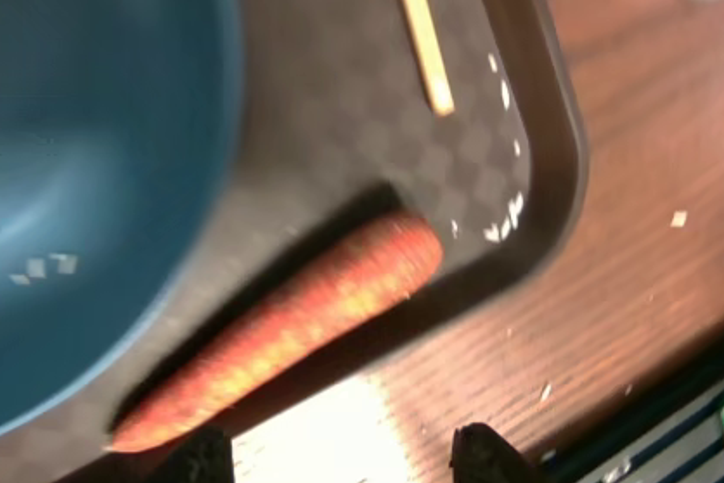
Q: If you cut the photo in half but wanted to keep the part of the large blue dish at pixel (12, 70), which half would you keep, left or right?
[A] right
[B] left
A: B
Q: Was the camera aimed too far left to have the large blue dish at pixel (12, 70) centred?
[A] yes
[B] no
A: B
